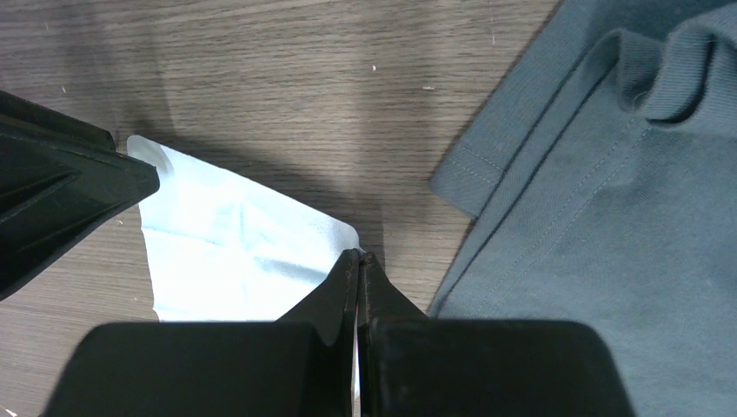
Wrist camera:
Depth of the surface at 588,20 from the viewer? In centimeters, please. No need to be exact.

12

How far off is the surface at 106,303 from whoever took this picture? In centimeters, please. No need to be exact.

24

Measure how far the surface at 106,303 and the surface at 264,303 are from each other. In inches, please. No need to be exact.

5

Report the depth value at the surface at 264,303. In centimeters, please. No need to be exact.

20

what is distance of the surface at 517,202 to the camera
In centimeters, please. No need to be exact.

14

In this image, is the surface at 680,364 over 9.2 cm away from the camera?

Yep

